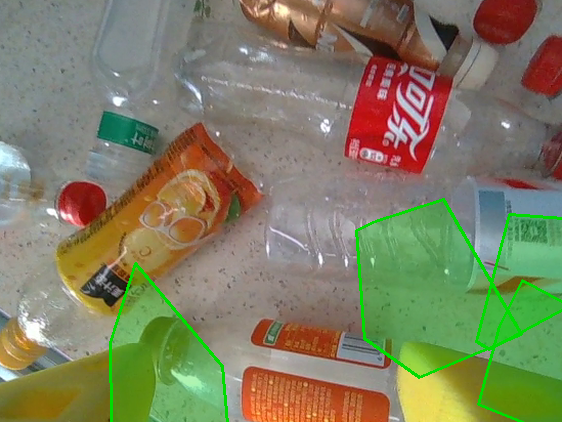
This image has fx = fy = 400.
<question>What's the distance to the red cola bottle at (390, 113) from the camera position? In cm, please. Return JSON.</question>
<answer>{"estimate_cm": 21.3}</answer>
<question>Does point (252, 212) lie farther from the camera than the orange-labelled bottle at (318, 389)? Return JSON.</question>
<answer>{"estimate": true}</answer>
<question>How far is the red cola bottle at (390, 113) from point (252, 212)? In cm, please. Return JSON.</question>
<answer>{"estimate_cm": 11.5}</answer>
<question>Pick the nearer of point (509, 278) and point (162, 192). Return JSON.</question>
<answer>{"estimate": "point (509, 278)"}</answer>
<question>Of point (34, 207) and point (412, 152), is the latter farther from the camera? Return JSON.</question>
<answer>{"estimate": false}</answer>
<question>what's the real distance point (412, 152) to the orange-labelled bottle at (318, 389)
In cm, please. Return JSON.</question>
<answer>{"estimate_cm": 13.4}</answer>
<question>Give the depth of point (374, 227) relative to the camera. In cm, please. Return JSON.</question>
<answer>{"estimate_cm": 20.6}</answer>
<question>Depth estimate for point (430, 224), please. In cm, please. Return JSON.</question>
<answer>{"estimate_cm": 20.4}</answer>
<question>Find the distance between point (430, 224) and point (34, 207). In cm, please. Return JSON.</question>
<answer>{"estimate_cm": 29.2}</answer>
